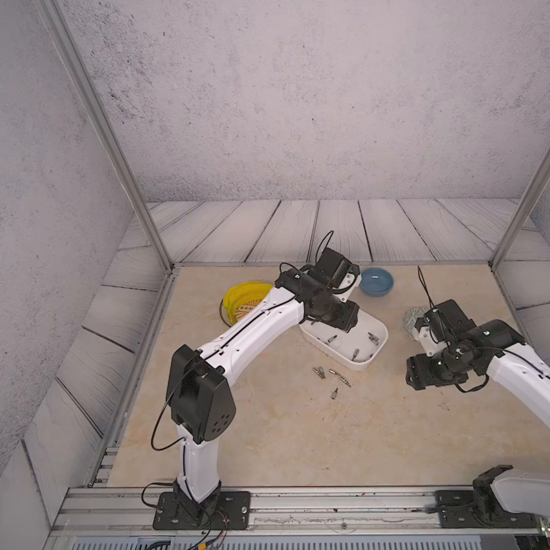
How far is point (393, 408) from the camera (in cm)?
89.7
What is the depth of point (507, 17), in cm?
73.8
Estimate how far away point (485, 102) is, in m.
0.865
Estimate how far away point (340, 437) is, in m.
0.852
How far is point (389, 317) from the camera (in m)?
1.072
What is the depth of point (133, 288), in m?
1.052
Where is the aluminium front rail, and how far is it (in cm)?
(280, 519), 73.6 cm
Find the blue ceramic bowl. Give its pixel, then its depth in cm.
(374, 282), 116.1 cm
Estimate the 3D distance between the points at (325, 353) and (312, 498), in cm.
35.9
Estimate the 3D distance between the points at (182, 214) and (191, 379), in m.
0.731
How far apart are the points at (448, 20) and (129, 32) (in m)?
0.692
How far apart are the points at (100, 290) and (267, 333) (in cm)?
58.8
